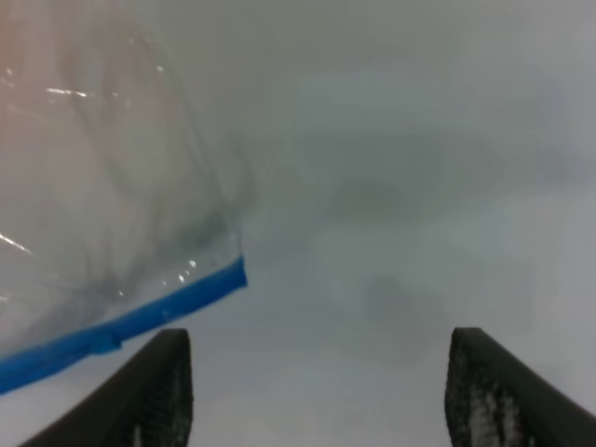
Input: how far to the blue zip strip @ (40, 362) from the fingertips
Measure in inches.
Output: about 6.3 in
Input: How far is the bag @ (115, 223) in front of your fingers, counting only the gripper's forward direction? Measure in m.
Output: about 0.109 m
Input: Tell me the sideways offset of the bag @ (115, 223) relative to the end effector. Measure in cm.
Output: left by 7.2 cm
